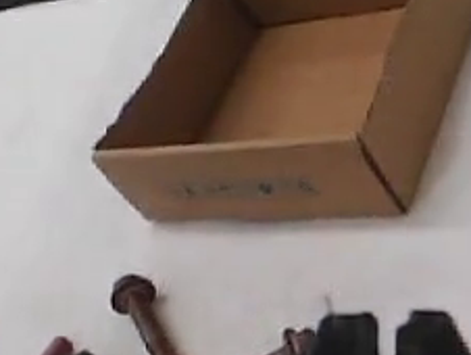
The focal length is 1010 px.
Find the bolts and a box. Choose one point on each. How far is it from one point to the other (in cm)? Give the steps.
Bolts: at (149, 328), depth ≈ 43.8 cm
Box: at (290, 84), depth ≈ 54.0 cm
Gap across the image ≈ 11.8 cm
Depth gap = 54.0 - 43.8 = 10.2 cm
Straight-line distance = sqrt(gap across the image^2 + depth gap^2) = sqrt(11.8^2 + 10.2^2) = 15.6 cm
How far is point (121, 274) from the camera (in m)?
0.488
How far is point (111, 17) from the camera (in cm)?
68.7
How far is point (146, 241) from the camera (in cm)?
49.7
